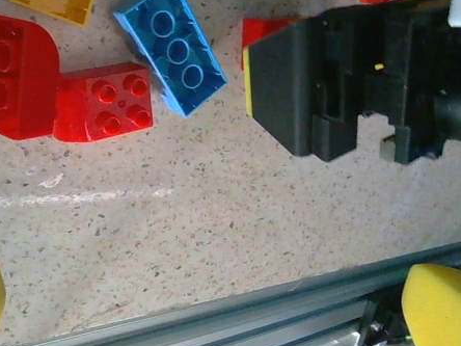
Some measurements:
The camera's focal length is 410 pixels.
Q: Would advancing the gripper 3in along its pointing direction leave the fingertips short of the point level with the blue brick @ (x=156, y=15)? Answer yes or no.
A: Yes.
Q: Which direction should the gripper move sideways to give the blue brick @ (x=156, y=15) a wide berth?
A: Right.
